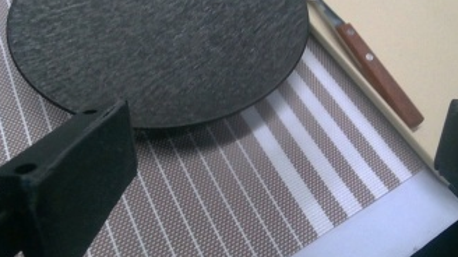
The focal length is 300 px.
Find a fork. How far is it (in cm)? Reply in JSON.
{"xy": [374, 71], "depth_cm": 22.5}
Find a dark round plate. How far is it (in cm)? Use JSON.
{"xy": [176, 41], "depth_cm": 22.5}
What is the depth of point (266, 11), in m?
0.240
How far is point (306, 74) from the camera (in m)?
0.236
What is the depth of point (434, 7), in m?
0.285
